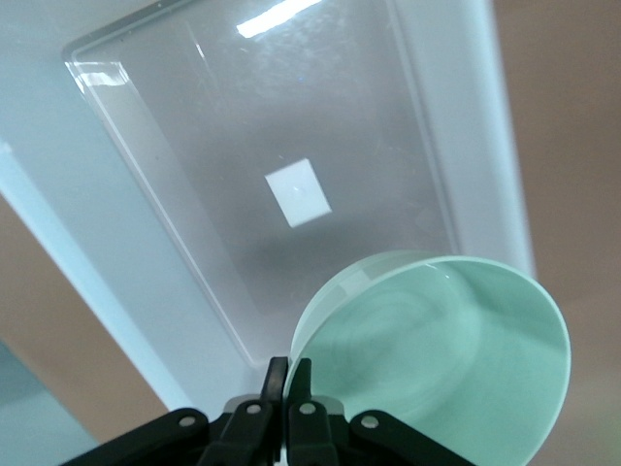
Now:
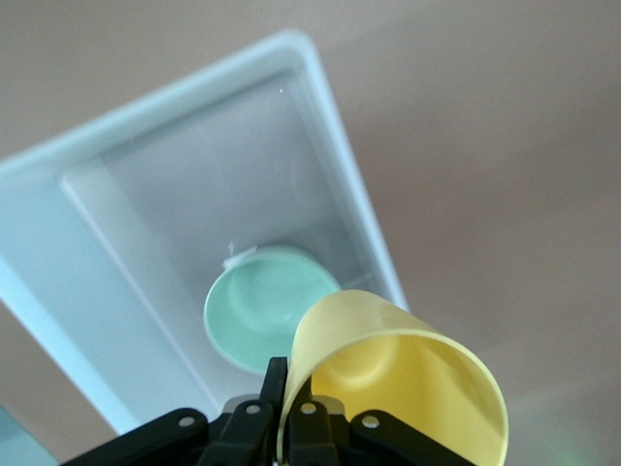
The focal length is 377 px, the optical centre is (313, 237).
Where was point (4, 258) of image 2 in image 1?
out of view
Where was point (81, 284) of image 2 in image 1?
[96, 187]
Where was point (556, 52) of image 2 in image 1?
out of view
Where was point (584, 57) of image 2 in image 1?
out of view
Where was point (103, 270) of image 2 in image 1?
[122, 176]
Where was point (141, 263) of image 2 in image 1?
[168, 171]
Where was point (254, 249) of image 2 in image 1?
[308, 156]
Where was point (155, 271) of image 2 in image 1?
[185, 182]
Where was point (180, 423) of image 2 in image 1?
on the gripper
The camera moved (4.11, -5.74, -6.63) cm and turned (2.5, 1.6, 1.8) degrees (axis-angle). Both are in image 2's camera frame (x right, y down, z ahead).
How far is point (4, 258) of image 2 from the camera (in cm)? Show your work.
In image 1: out of view, so can't triangulate
Depth by eye: about 25.9 cm
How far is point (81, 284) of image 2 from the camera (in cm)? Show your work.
In image 1: (96, 187)
Lens distortion: small
Without the rotation = (96, 187) rotated by (-2.5, -1.6, -1.8) degrees = (82, 210)
Parallax in y = 210 - 284 = -74 px
Pixels from centre = 210 - 237 = -27 px
Depth = (focal length * move down - pixels from centre * move ahead) / parallax = (377 * (-5.74) - (-27) * (-6.63)) / (-74) = (-2163.98 - 179.01) / (-74) = -2342.99 / (-74) = 31.7 cm
